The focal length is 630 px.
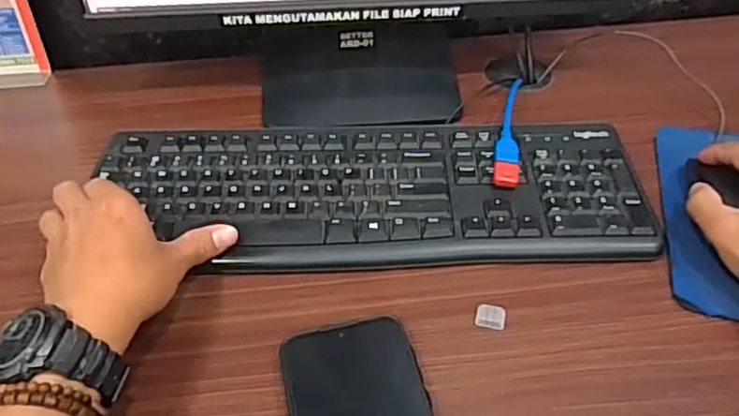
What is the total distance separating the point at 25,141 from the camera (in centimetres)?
62.9

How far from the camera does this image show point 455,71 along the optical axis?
641 mm

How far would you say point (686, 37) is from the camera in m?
0.731

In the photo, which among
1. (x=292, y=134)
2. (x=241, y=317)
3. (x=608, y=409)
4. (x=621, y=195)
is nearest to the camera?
(x=608, y=409)

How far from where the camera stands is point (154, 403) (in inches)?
15.12

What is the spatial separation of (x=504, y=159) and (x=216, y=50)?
0.387m

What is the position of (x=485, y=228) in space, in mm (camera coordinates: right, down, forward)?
(85, 15, 462)

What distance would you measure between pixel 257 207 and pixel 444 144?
0.165 metres

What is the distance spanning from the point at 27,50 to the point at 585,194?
56.9 centimetres

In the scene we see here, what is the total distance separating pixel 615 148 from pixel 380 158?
0.634ft

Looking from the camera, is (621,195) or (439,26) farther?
(439,26)

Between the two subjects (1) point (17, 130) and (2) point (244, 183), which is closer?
(2) point (244, 183)

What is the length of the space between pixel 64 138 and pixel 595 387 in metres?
0.540

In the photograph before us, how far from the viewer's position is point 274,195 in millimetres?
490

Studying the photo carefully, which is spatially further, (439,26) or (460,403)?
(439,26)

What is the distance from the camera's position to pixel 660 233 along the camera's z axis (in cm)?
45.9

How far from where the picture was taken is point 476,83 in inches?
24.61

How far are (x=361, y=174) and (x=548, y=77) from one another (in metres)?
0.252

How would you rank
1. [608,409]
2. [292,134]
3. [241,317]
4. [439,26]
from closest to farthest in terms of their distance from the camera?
1. [608,409]
2. [241,317]
3. [292,134]
4. [439,26]

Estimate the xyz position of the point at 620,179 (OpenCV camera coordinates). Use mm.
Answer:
(196, -22, 492)

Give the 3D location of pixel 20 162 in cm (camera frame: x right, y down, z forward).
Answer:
(-33.8, -4.4, 61.1)

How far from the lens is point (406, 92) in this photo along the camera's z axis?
0.614m

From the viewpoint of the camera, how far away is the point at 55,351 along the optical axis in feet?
1.025
